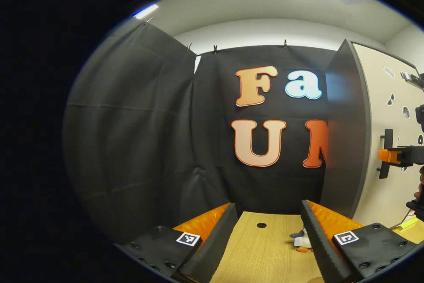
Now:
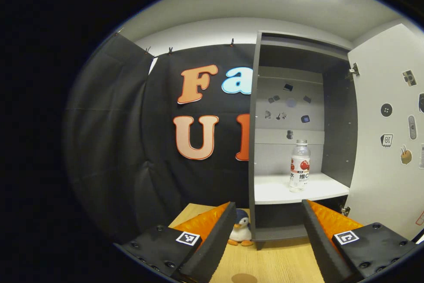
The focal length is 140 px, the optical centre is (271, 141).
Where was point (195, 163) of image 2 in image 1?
[257, 170]
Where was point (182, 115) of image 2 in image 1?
[242, 119]
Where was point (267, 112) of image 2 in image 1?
hidden
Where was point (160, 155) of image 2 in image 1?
[213, 162]
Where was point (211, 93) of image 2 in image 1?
[274, 96]
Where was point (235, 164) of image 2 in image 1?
[305, 172]
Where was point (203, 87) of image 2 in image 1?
[265, 89]
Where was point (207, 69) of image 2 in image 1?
[265, 70]
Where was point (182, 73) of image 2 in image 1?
[237, 73]
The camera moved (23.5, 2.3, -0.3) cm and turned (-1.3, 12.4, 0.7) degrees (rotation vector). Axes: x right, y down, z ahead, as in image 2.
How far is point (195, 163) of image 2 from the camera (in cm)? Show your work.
Same point in image 1: (257, 170)
Lens distortion: too large to triangulate
Depth ~ 80.9 cm
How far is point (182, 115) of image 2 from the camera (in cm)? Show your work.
Same point in image 1: (242, 119)
Lens distortion: too large to triangulate
Depth ~ 78.7 cm
